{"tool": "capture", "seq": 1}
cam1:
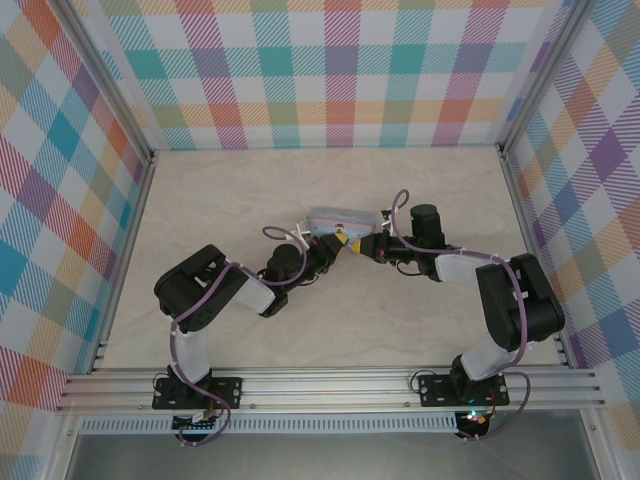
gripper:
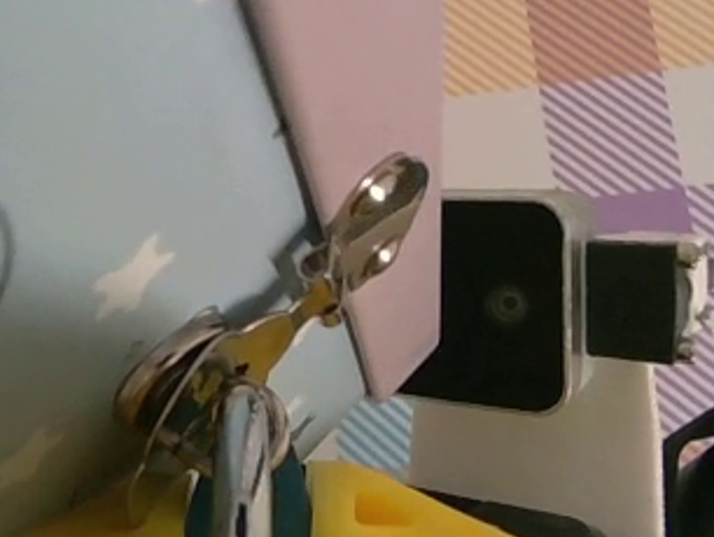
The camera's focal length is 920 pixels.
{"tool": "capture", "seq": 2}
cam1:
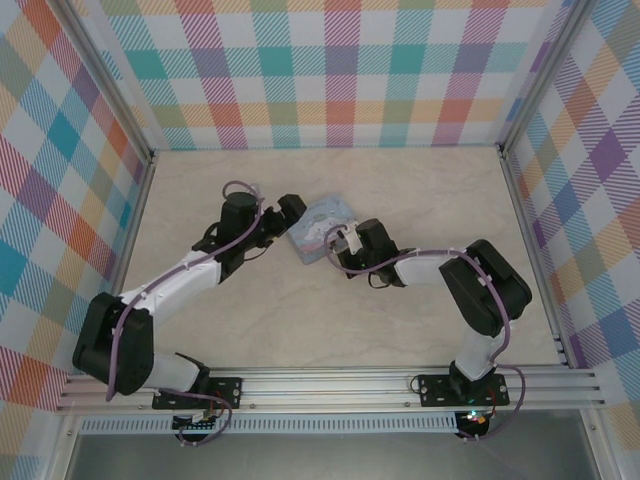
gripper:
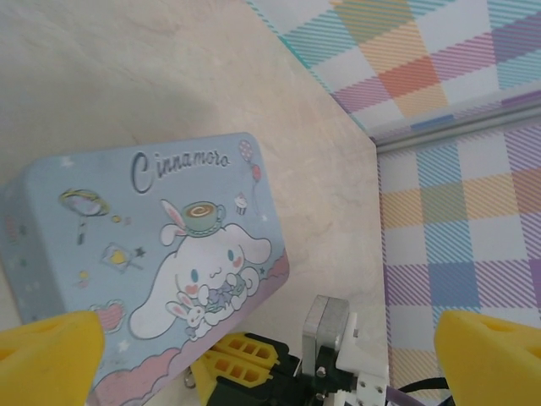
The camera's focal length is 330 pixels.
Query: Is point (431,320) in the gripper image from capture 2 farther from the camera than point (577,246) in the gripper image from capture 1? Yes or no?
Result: Yes
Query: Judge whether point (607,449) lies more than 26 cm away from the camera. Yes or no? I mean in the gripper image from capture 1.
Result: No
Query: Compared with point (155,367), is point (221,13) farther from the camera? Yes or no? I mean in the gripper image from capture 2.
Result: Yes
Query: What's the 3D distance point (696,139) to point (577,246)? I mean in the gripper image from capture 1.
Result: 55.0 cm
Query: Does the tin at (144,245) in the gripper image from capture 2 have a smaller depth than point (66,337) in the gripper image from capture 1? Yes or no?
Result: No
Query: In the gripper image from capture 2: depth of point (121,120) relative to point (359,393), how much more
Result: 7.2 cm
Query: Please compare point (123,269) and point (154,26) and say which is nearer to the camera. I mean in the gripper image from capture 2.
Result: Point (123,269)
